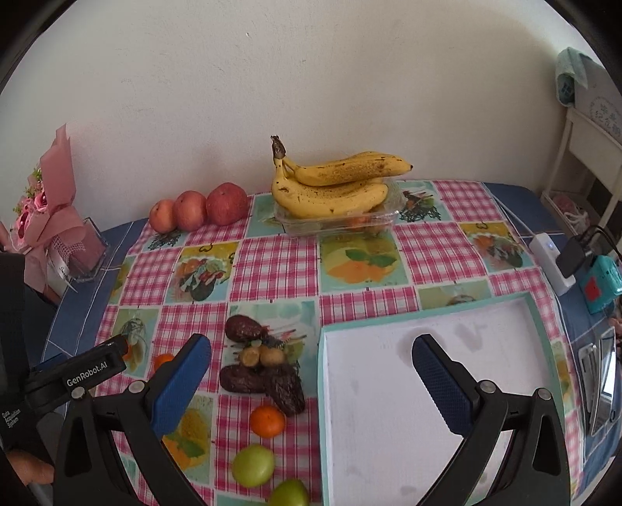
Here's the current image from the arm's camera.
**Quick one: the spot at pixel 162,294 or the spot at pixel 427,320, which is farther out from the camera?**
spot at pixel 162,294

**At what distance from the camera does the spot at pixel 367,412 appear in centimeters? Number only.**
20.8

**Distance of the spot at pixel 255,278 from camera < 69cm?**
Yes

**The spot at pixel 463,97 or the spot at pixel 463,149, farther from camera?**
spot at pixel 463,149

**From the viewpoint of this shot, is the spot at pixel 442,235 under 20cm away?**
No

